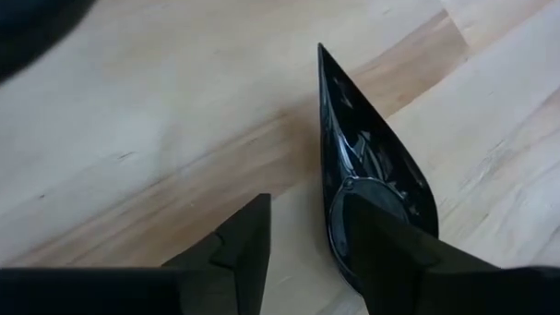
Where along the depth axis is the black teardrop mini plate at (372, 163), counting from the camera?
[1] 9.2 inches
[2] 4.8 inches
[2] 4.8 inches
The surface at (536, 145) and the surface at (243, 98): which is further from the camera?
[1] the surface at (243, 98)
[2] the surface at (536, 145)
[2] the surface at (536, 145)
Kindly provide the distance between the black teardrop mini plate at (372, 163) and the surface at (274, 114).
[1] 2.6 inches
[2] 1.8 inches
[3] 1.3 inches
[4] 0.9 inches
[2] 1.8 inches
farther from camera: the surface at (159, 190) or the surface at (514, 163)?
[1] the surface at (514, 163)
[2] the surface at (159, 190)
[1] the surface at (514, 163)
